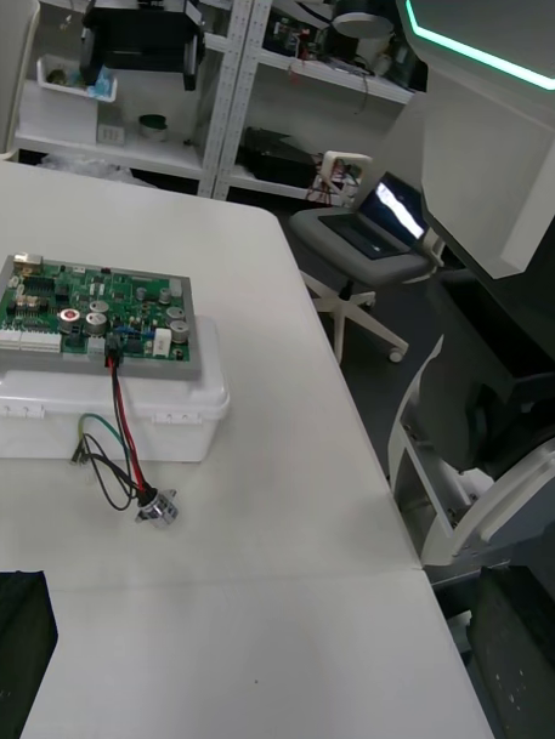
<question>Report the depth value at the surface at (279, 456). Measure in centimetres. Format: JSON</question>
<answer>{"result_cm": 58.9}</answer>
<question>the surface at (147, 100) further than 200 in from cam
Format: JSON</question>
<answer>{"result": false}</answer>
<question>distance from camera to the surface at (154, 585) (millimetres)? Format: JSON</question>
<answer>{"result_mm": 430}</answer>
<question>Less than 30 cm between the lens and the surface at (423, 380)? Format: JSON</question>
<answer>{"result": false}</answer>
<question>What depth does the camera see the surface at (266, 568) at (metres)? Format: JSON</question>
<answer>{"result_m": 0.474}</answer>
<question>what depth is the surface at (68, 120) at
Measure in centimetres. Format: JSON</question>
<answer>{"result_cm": 246.2}</answer>
